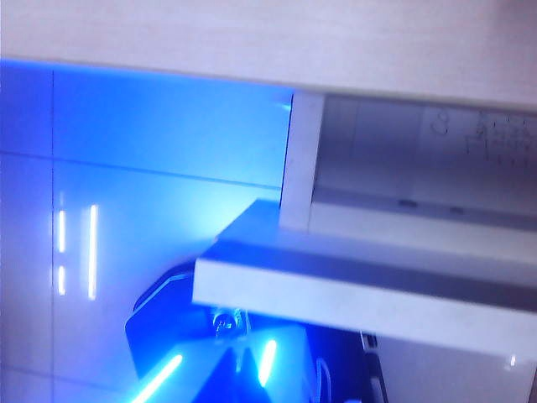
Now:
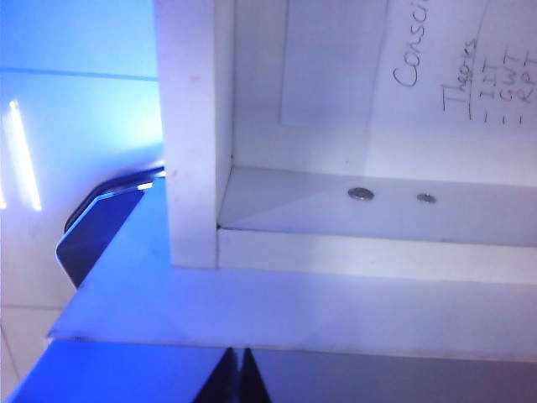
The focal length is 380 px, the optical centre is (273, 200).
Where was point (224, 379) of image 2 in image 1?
on the gripper
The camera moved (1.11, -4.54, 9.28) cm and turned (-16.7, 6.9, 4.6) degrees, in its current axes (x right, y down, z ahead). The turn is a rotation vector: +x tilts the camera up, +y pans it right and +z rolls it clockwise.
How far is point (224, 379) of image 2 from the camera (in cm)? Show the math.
Match in image 1: it moves with the camera, so can't triangulate
Depth by eye ≈ 8.5 cm
